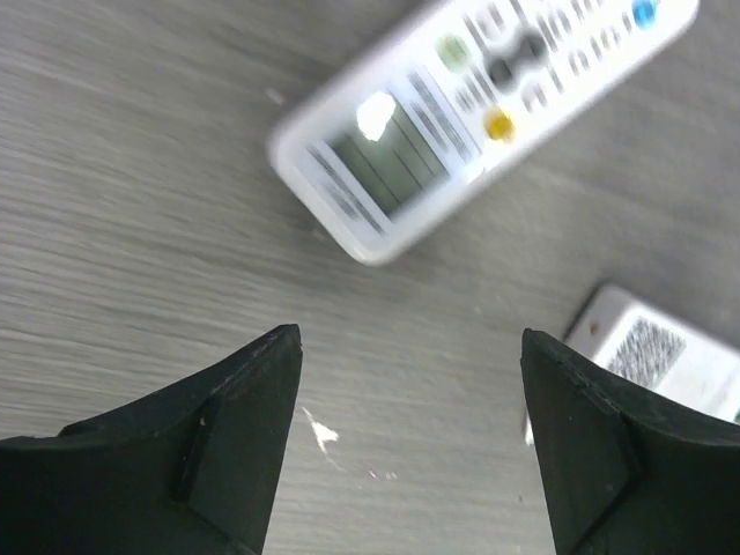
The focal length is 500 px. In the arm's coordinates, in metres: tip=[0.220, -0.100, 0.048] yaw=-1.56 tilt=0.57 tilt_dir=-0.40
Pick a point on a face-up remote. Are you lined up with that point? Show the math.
Face-up remote: pixel (485, 74)
Going straight down, the gripper lands at: (384, 294)
Error right in the picture: about 0.025 m
Error up in the picture: about 0.074 m
Picture right, in the arm's axes = (cos(yaw), sin(yaw)) = (cos(-1.56), sin(-1.56)) = (0.011, -1.000)
Picture up, in the arm's axes = (-sin(yaw), cos(yaw)) = (1.000, 0.011)
Move = error right * picture right + error up * picture up = 0.025 * (0.011, -1.000) + 0.074 * (1.000, 0.011) = (0.074, -0.024) m
Goal = tip + move = (0.220, -0.100) + (0.074, -0.024) = (0.294, -0.124) m
Distance to move = sqrt(0.074^2 + (-0.024)^2) = 0.078 m
Lined up (within 0.02 m)? 0.078 >= 0.02, so no
